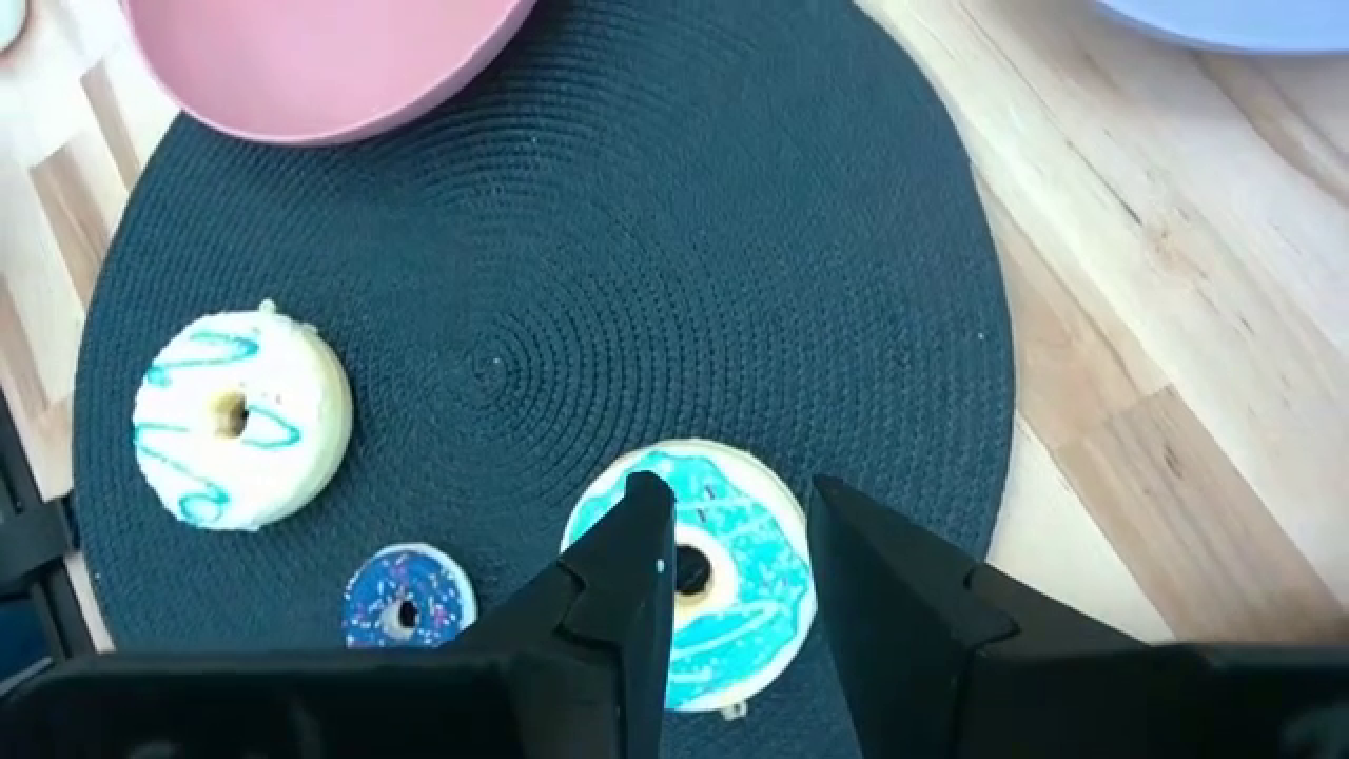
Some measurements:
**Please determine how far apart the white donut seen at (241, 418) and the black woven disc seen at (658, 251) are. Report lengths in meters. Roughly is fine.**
About 0.17 m.

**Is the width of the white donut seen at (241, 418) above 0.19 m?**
No.

